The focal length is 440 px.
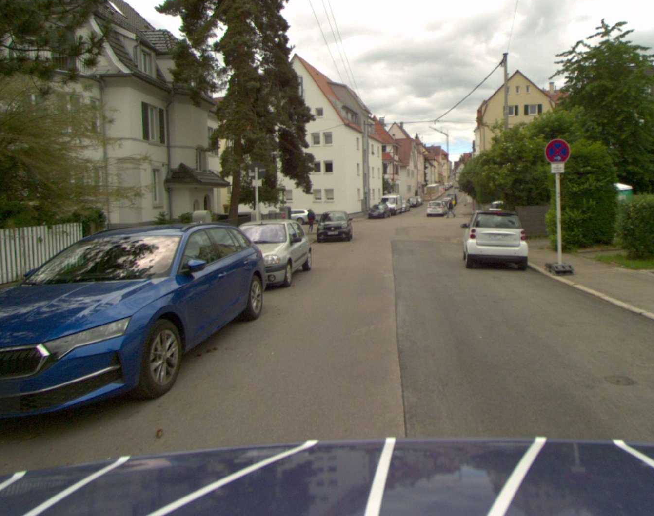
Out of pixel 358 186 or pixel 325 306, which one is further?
pixel 358 186

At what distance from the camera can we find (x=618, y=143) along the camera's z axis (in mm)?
22918

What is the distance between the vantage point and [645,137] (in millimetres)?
23308

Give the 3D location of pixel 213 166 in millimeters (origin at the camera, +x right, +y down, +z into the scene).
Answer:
(-7297, -6167, 30698)

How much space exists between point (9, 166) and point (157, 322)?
555 cm

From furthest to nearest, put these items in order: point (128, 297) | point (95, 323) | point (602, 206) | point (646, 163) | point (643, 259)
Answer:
point (646, 163) → point (602, 206) → point (643, 259) → point (128, 297) → point (95, 323)

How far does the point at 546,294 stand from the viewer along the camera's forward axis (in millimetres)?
7944

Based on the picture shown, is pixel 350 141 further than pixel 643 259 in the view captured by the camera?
Yes

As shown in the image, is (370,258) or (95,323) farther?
(370,258)

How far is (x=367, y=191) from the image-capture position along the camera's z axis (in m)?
51.1

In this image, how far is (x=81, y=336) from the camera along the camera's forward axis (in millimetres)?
3711

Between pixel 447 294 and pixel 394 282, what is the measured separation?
207 cm

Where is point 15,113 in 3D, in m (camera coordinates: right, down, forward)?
(-4.85, -2.34, 7.69)

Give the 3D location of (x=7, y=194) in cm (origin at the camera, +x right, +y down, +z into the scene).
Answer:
(-559, -118, 879)

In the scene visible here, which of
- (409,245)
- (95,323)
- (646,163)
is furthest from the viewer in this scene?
(646,163)

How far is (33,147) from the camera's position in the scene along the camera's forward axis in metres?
7.06

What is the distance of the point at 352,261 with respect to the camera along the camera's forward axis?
1439 centimetres

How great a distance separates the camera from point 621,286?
27.0 feet

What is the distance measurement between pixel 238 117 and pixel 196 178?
4.75 metres

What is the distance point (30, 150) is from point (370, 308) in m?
5.75

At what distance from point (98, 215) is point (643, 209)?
12528 mm

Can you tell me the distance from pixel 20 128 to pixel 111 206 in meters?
2.20

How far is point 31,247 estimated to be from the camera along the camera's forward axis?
26.8ft
